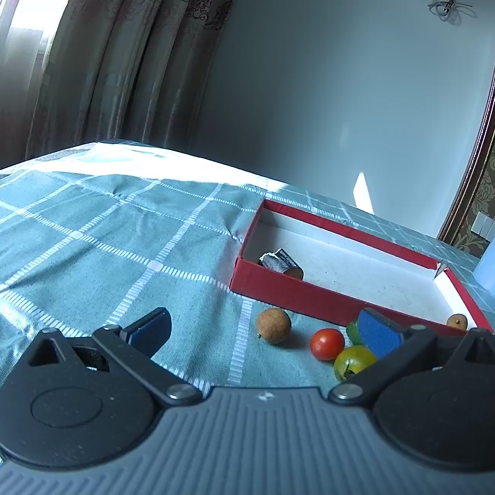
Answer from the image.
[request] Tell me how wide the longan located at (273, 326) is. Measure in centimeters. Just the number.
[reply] 2.5
